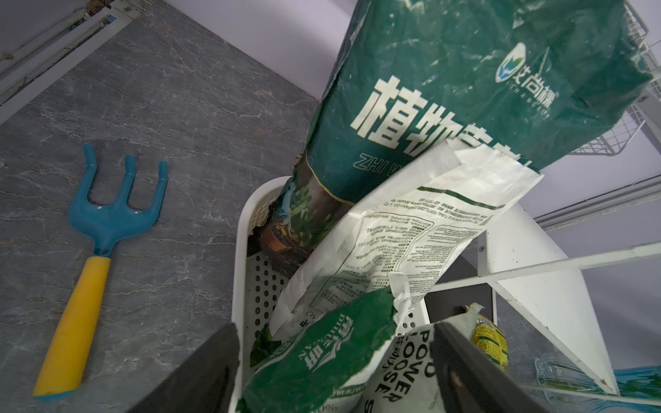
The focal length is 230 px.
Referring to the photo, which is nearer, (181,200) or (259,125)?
(181,200)

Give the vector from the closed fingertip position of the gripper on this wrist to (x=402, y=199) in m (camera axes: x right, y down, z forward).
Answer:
(0.044, -0.053, 0.053)

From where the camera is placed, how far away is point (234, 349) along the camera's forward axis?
0.311 feet

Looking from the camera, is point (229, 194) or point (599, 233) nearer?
point (229, 194)

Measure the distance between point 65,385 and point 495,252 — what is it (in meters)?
0.431

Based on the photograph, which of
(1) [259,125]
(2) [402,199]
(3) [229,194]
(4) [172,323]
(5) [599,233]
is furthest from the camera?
(5) [599,233]

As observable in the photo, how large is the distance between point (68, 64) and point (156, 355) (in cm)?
34.0

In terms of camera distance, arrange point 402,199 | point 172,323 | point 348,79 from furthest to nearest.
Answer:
point 172,323
point 402,199
point 348,79

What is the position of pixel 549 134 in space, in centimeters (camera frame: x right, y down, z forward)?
(14.8, -4.5, 15.9)

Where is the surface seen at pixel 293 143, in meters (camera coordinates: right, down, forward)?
(-0.072, -0.103, 0.425)

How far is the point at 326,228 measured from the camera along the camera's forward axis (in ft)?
0.634

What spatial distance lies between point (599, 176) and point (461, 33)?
0.750 meters

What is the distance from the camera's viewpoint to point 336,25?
0.411 meters

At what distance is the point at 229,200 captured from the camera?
0.322m

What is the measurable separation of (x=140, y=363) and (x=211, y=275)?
0.092m

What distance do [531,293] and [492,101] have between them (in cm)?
28.6

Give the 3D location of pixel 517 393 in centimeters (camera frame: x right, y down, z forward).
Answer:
(4.8, 4.6, 6.0)

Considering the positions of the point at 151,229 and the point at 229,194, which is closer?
the point at 151,229

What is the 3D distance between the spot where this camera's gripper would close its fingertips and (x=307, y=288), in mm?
104

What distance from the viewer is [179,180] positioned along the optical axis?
0.298m

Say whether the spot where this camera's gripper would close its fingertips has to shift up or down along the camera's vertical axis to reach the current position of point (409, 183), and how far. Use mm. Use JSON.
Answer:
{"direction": "up", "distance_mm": 59}

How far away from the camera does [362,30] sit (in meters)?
0.103

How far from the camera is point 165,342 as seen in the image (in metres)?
0.233

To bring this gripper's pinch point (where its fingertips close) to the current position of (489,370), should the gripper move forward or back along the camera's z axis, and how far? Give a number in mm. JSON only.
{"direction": "back", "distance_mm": 27}

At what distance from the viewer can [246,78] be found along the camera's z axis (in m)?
0.425

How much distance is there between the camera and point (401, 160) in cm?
15.4

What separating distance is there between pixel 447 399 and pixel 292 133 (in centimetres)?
41.4
